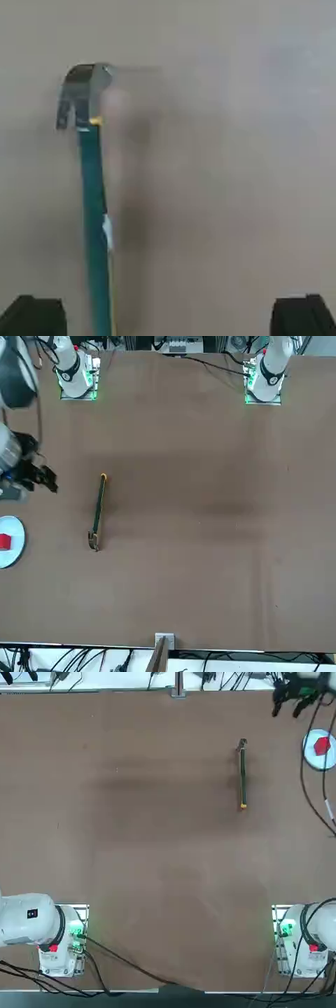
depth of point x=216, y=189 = 44.0 centimeters.
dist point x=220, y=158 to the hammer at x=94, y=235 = 12.8 centimeters.
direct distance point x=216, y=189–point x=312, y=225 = 9.3 centimeters.
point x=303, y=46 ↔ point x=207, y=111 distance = 10.1 centimeters.
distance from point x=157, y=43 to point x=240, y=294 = 24.0 centimeters.
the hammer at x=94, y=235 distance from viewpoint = 40.4 centimeters.
